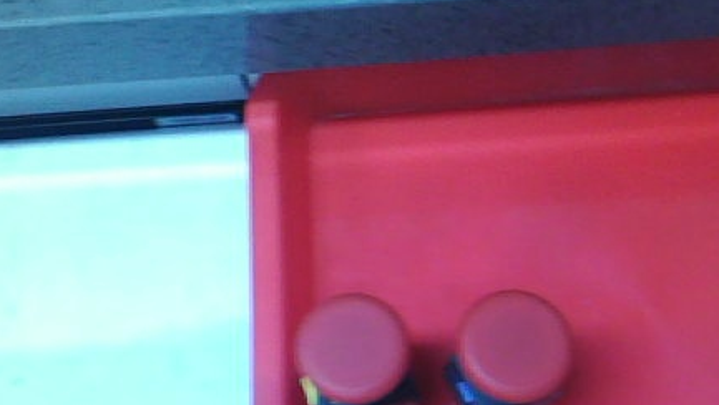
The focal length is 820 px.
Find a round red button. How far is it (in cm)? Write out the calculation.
Position in the image: (352, 347)
Opposite edges: (315, 309), (394, 388)
Size in the image = √((394 − 315)² + (388 − 309)²) = 112 px
Physical size ≈ 3.7 cm
Depth = focal length × physical size / size in the image = 820 × 3.7 / 112 = 27.1 cm
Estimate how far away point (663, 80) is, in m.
0.36
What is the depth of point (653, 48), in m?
0.34
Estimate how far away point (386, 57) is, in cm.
32.6
